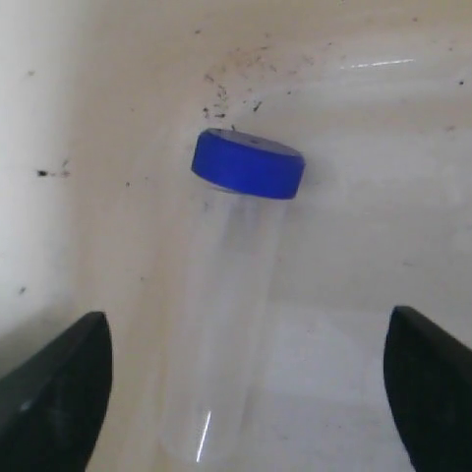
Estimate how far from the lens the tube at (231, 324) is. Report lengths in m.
From the lens, the tube at (231, 324) is about 0.180 m away.

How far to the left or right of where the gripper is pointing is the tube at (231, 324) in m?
To line the gripper up with the tube at (231, 324), it needs to move 0.005 m left.

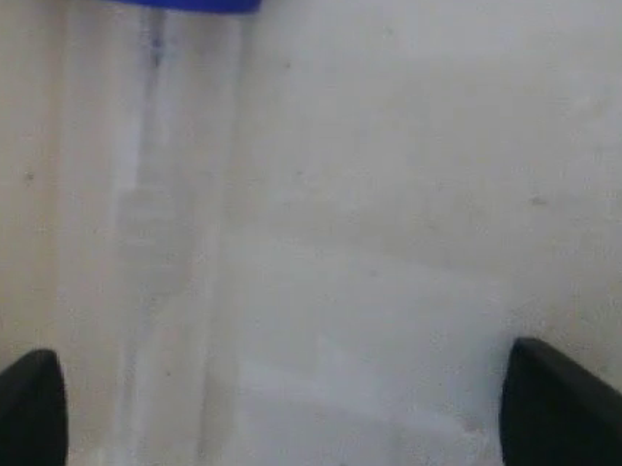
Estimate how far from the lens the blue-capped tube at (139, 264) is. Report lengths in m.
From the lens, the blue-capped tube at (139, 264) is about 0.143 m away.

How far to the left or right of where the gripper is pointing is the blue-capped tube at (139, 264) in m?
To line the gripper up with the blue-capped tube at (139, 264), it needs to move 0.029 m left.

